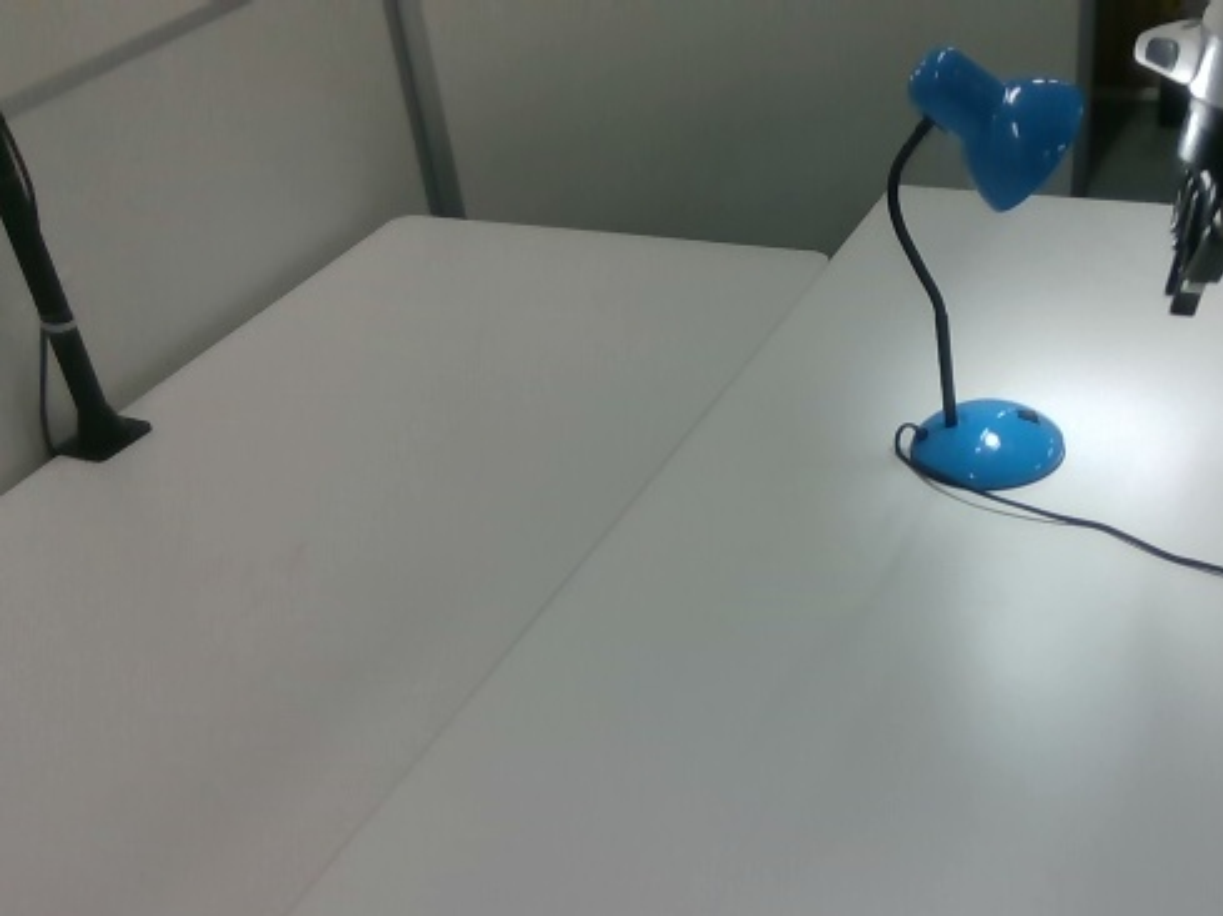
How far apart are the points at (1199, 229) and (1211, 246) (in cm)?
3.9
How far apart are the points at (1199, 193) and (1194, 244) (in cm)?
4.0
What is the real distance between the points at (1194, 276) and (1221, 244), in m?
0.041
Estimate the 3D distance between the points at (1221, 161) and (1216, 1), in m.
0.117
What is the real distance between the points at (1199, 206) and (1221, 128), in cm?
7.2
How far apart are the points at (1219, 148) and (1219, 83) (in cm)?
5.1
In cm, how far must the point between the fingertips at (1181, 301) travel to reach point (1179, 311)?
2.4
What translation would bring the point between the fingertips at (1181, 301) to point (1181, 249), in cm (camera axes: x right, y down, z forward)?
-0.3, -4.2, -1.1
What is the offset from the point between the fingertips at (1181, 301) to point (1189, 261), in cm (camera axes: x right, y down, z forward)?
-0.8, -2.1, -5.6
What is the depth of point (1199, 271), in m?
1.213
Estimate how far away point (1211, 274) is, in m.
1.219
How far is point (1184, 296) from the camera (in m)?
1.256
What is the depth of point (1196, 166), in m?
1.180
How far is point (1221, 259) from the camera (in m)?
1.199
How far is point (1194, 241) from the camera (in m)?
1.224
